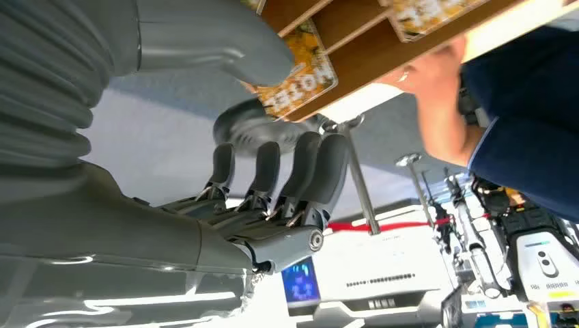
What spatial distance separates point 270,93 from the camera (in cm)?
17.5

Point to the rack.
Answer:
[355,81]
